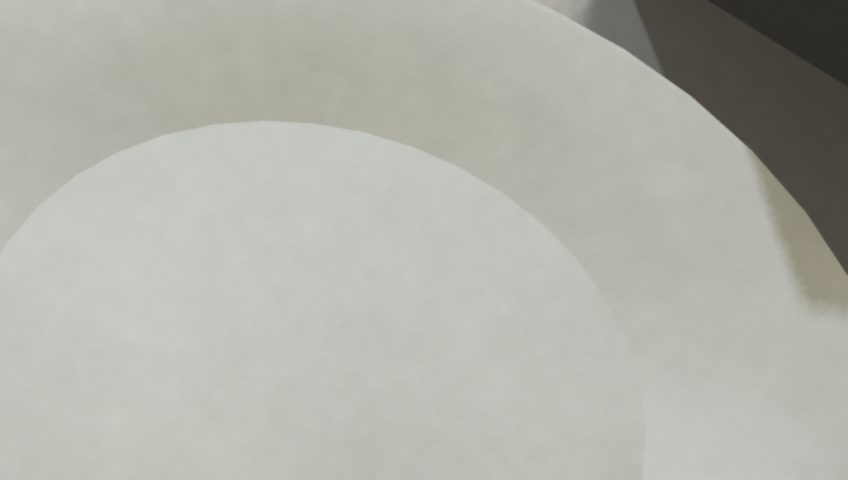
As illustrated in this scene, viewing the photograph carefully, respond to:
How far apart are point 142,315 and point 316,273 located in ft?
0.14

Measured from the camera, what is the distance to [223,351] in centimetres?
29.3

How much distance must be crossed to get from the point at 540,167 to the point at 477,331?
0.06m

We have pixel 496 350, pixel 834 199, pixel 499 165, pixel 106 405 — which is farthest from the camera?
pixel 834 199

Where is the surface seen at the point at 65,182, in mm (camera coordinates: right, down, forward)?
(-81, -13, 314)

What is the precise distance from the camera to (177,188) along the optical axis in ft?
1.05

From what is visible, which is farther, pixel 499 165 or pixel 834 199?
pixel 834 199

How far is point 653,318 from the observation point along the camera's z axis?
32.6 centimetres

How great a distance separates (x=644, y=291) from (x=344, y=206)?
74 millimetres

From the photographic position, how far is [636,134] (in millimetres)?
355

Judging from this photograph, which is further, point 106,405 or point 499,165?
point 499,165

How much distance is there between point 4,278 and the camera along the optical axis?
11.52 inches

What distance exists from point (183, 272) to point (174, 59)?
0.209 feet

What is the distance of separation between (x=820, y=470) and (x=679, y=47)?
158mm

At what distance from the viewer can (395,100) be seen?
0.35 metres

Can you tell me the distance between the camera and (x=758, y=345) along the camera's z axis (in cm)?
31.9

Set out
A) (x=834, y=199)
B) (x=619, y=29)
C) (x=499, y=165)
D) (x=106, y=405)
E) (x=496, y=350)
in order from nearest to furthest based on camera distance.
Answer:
(x=106, y=405), (x=496, y=350), (x=499, y=165), (x=834, y=199), (x=619, y=29)

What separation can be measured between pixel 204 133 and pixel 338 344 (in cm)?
6.8

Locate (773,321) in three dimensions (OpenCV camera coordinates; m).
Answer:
(0.081, 0.019, 0.323)

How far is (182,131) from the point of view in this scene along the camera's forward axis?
1.094 feet

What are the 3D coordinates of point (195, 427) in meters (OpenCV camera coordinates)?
(-0.046, 0.038, 0.279)

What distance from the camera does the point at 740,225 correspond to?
33.9cm
